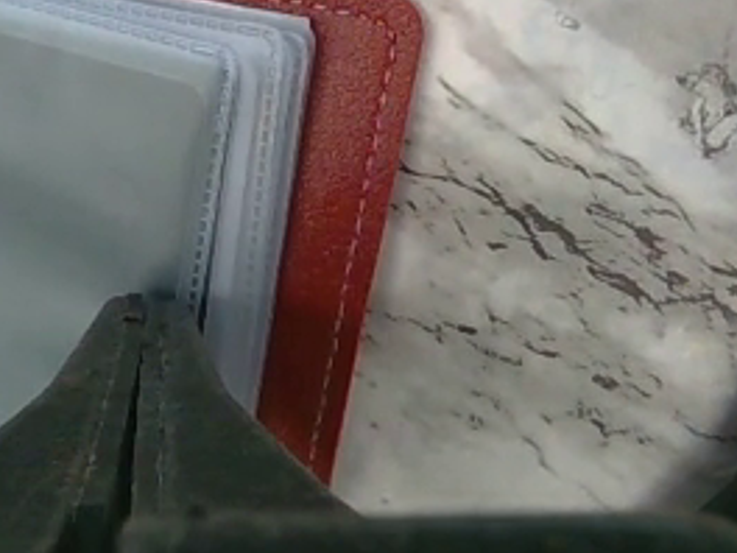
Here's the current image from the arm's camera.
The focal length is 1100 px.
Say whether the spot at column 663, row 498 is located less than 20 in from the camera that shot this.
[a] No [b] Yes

[b]

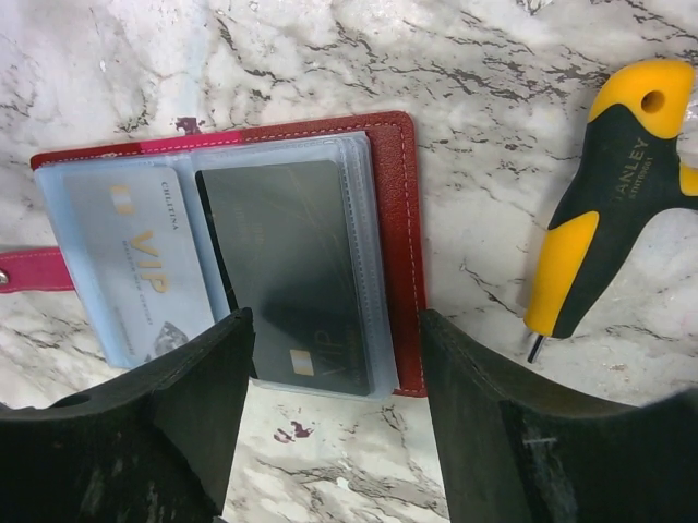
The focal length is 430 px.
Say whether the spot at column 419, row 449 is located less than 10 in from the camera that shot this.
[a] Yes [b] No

[a]

